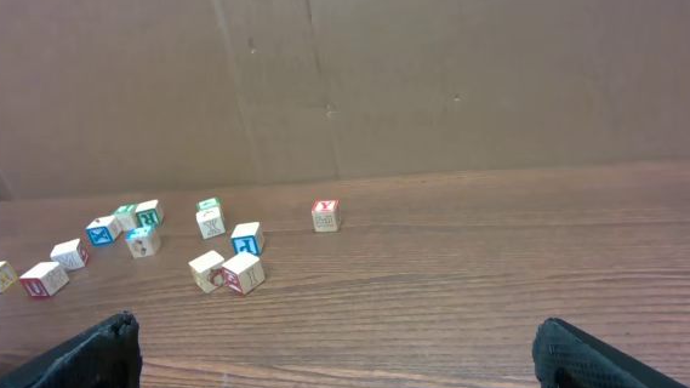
Need depth of point (12, 35) from the camera. No need to be exact. 69cm.
Say the depth of point (9, 126). No need to be exact. 80cm.
Which is closer to where the photo was taken from, point (254, 278) or point (340, 5)? Point (254, 278).
the depth at point (103, 50)? No need to be exact. 66cm.
Say which is more distant from the camera: point (467, 89) or point (334, 250). Point (467, 89).
